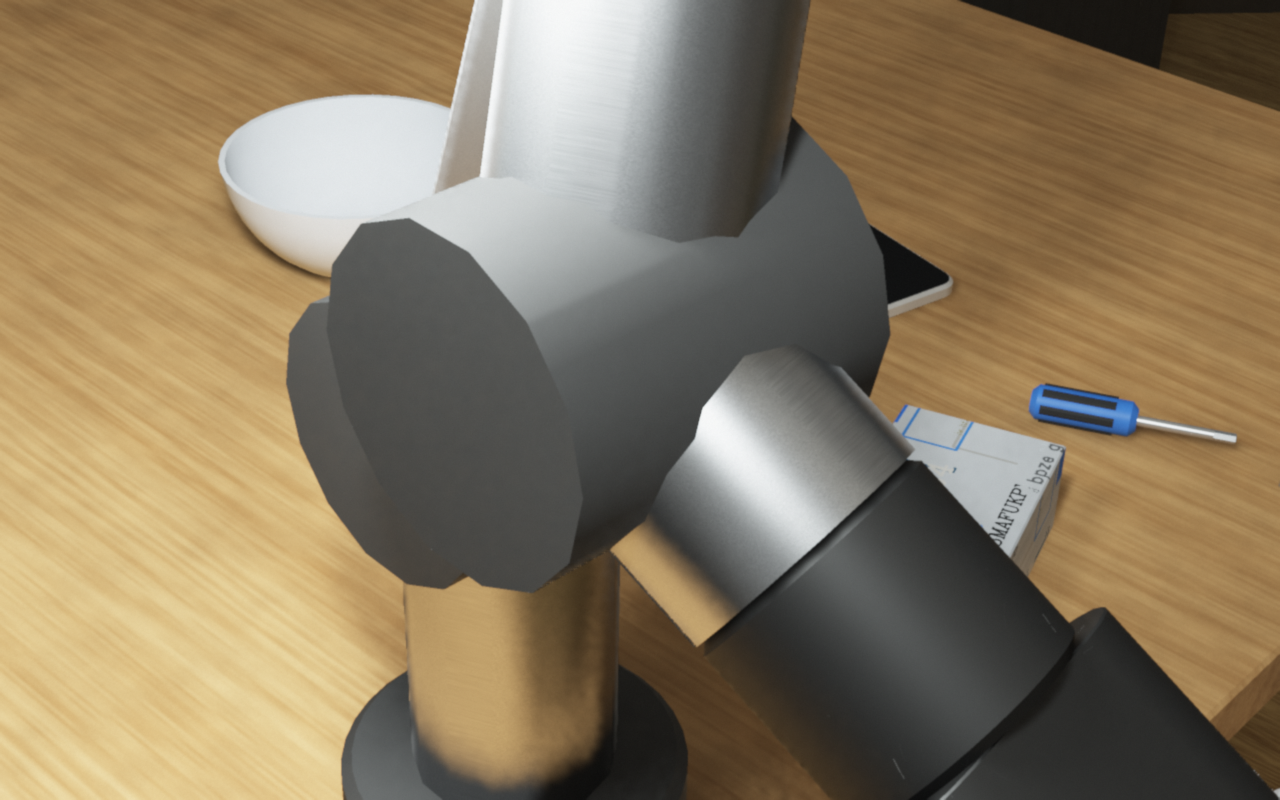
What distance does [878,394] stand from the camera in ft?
3.164

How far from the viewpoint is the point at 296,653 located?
80.3cm

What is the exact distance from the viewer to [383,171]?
1.100 m

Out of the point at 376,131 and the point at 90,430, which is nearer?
the point at 90,430

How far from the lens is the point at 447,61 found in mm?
1266

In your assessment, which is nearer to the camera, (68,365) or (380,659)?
(380,659)

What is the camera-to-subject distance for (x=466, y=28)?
130.8 centimetres

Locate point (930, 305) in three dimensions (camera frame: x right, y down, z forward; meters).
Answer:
(0.147, -0.048, 1.033)

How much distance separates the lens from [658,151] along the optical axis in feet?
1.471

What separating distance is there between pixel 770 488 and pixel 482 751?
247mm

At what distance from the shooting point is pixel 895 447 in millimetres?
472

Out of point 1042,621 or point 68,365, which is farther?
point 68,365

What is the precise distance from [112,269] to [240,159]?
0.283 ft

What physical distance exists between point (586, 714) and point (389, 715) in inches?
3.53

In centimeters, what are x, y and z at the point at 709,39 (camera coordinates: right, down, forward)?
(1.5, -7.8, 44.4)

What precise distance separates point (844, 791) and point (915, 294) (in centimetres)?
58.4

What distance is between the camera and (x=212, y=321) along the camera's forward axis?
3.303 ft
